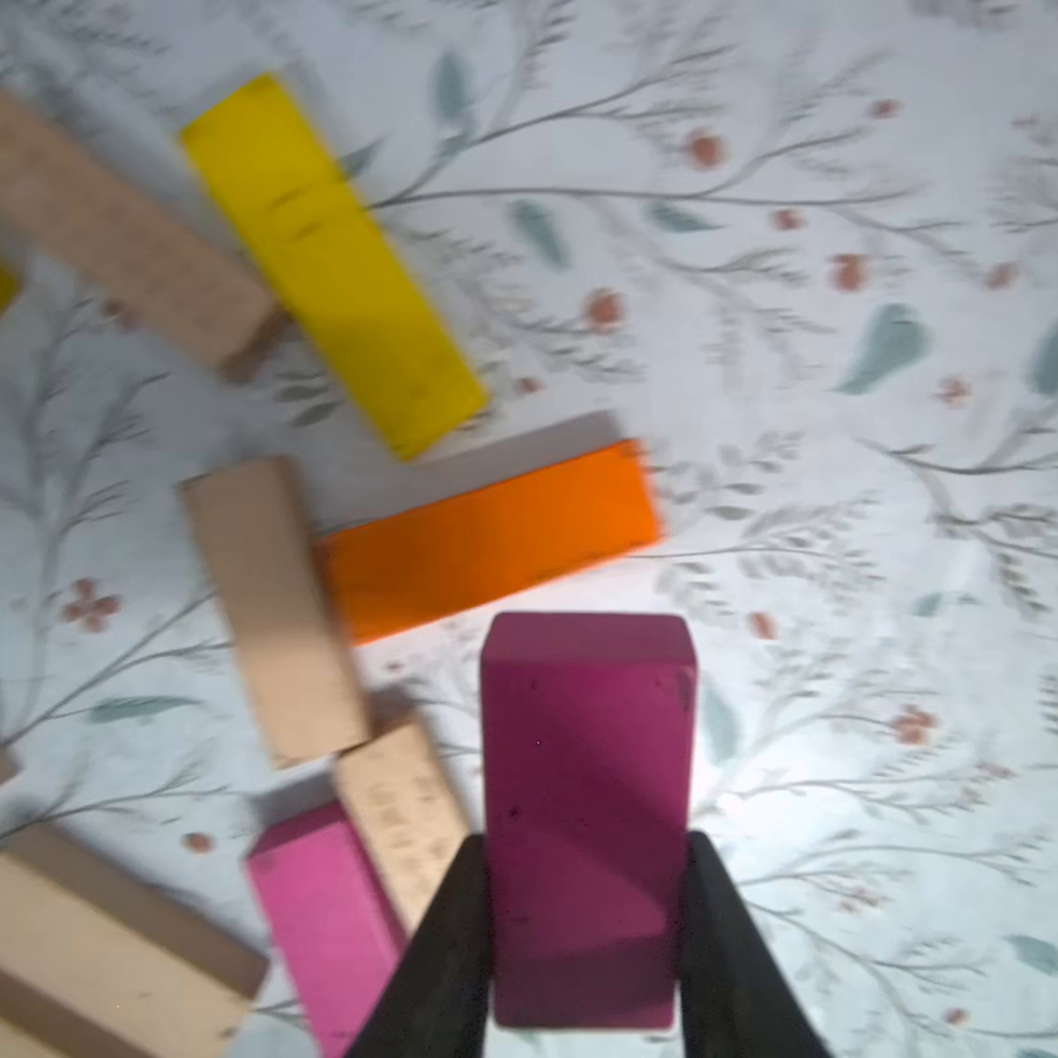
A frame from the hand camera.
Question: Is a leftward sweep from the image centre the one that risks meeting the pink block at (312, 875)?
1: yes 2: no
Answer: 1

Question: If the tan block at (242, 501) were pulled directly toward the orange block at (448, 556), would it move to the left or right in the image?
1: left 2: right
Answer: 2

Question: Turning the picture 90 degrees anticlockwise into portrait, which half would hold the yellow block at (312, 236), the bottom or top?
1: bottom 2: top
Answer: 1

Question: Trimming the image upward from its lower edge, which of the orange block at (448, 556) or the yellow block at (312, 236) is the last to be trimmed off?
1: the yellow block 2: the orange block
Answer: 1

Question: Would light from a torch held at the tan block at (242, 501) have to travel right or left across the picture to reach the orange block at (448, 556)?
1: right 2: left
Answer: 1

